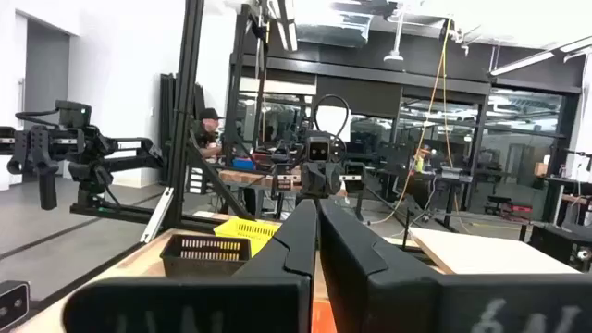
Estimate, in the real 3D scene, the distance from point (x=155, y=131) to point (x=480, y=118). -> ~455.6 cm
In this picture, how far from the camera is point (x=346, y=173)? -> ~65.1 cm
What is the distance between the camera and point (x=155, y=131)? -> ~374.2 cm
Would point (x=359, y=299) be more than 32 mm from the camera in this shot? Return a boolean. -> True
